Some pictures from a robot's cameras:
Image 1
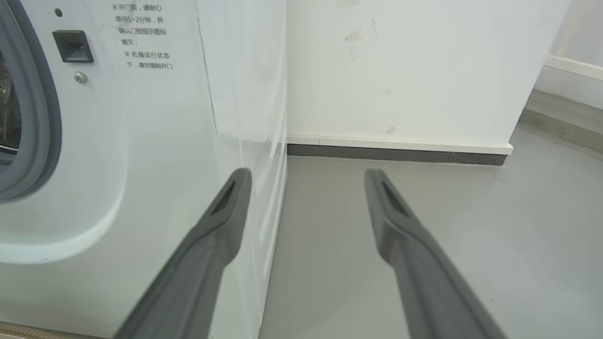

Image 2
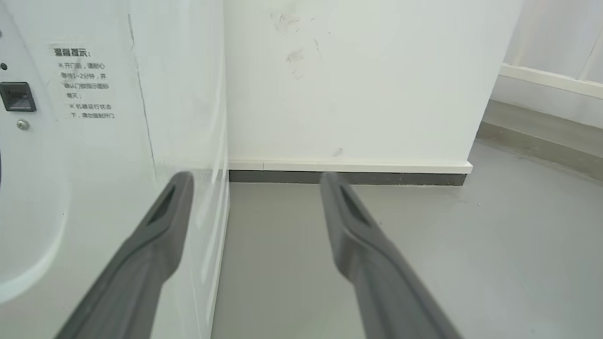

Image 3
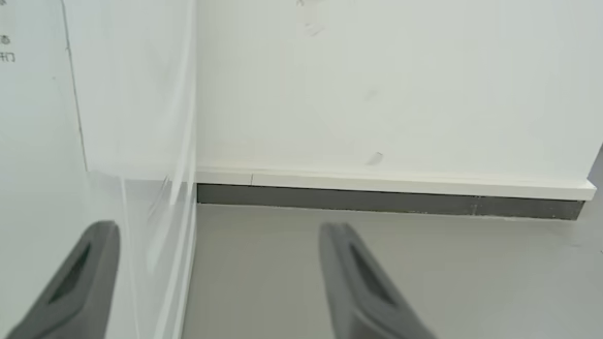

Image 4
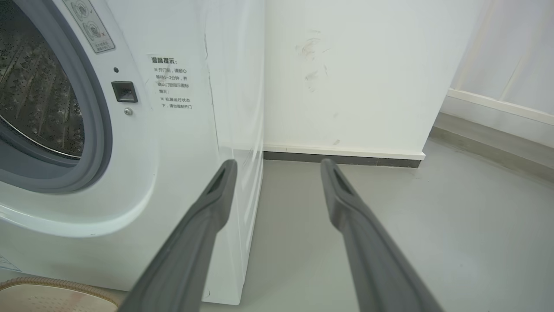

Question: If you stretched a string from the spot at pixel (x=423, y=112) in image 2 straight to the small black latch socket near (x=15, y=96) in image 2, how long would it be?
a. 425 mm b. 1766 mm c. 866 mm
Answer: c. 866 mm

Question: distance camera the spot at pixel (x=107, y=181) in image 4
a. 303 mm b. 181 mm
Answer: a. 303 mm

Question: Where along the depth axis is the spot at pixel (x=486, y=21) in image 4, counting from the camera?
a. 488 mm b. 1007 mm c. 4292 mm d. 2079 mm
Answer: b. 1007 mm

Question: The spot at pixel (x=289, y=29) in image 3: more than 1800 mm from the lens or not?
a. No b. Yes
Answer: a. No

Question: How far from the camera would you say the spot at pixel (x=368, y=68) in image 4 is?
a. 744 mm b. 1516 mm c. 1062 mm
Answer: a. 744 mm

